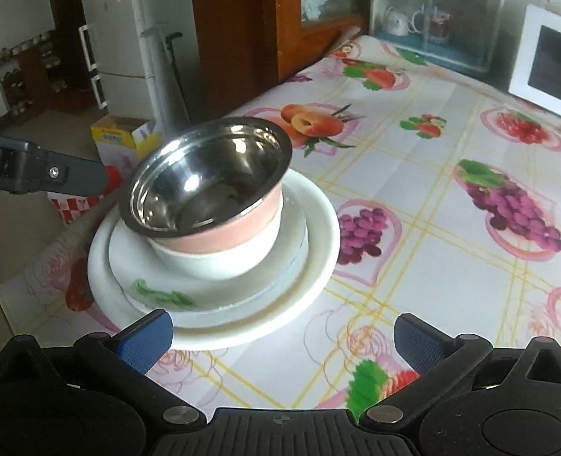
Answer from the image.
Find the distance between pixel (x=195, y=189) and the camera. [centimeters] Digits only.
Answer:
24.5
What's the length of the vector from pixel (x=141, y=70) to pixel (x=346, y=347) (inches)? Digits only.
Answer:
49.6
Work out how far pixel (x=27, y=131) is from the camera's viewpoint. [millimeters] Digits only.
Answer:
2374
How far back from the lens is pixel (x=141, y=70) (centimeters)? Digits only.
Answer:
113.0
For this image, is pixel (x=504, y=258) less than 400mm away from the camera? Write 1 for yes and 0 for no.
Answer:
1
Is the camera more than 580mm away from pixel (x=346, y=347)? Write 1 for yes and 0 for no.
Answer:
0
